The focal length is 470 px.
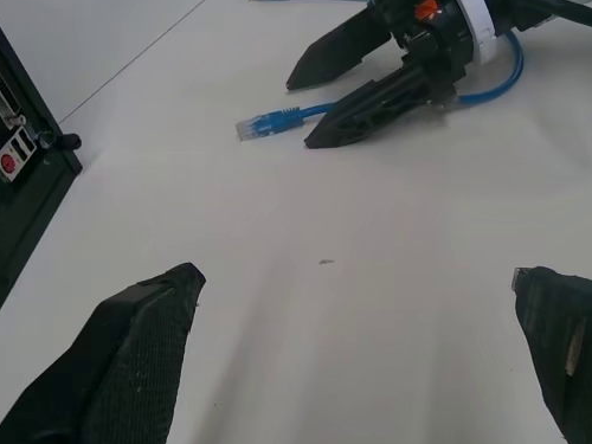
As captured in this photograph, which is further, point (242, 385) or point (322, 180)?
point (322, 180)

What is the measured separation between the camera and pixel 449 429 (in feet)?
0.49

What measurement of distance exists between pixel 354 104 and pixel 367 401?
0.15m

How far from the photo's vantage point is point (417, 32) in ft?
0.77

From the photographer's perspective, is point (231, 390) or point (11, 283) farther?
point (11, 283)

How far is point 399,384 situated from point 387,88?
5.87 inches

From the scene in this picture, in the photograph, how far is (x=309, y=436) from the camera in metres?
0.16

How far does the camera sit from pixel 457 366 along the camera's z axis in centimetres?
16.6

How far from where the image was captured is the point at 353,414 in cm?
15.9

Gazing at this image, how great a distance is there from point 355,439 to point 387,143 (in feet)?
0.52

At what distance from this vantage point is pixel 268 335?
18.7 centimetres

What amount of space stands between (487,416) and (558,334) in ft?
0.29

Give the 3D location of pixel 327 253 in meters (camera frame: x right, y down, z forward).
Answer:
(0.014, 0.015, 0.211)

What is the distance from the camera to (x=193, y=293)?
10.1 cm

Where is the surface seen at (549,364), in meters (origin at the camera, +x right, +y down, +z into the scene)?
(0.047, 0.026, 0.082)

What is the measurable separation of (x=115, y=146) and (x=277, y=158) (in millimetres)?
105

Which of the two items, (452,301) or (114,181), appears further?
(114,181)

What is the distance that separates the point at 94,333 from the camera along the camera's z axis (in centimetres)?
7.1

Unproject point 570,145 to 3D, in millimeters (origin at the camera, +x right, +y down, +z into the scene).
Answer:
(144, -41, 240)

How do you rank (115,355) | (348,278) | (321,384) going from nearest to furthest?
(115,355) < (321,384) < (348,278)

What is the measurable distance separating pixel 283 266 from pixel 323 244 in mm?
22

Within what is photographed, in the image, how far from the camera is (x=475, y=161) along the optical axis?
0.24 metres

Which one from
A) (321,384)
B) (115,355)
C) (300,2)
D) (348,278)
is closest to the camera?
(115,355)
